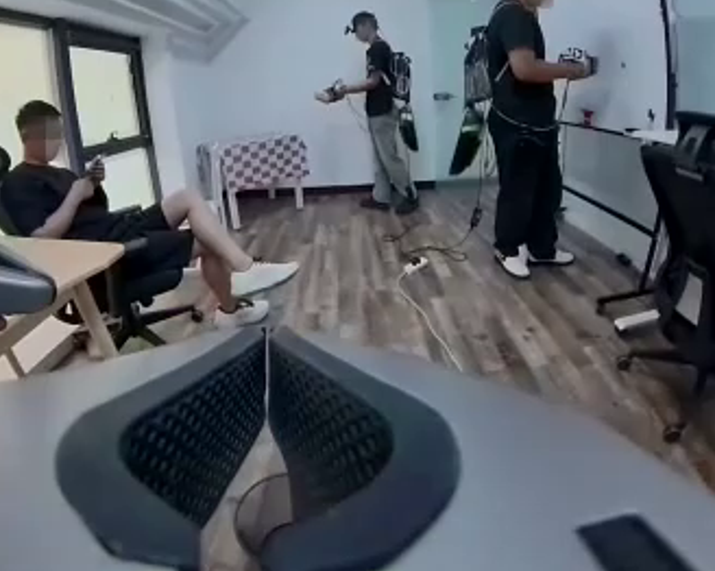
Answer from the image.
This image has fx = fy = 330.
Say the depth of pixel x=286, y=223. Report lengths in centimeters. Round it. 289 centimeters.
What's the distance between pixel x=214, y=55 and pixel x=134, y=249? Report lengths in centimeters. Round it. 287 centimeters.
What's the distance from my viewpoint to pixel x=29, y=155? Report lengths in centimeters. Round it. 85 centimeters.
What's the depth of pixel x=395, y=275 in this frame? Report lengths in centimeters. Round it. 211 centimeters.
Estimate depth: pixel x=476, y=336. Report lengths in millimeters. 1613 millimeters.
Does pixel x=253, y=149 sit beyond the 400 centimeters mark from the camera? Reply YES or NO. NO.
